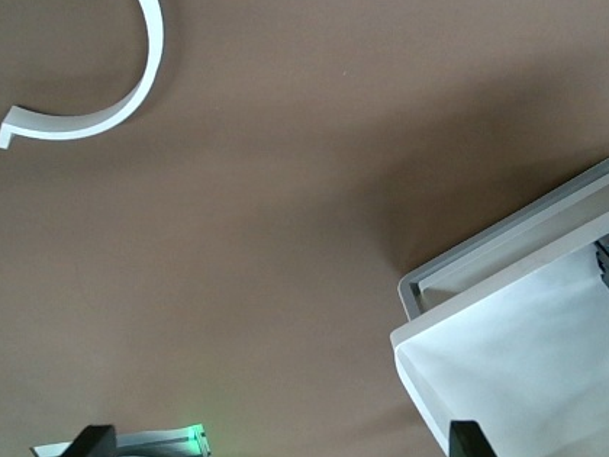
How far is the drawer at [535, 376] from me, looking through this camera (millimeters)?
342 millimeters

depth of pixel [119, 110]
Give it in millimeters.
410 millimeters

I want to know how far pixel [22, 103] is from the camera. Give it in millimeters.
421 millimeters

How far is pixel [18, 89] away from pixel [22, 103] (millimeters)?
11 millimeters

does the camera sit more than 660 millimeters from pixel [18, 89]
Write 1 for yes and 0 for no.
0

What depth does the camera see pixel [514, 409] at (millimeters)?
349 millimeters

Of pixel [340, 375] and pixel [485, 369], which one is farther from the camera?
Pixel [340, 375]

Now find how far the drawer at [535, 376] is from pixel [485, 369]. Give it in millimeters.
39 millimeters

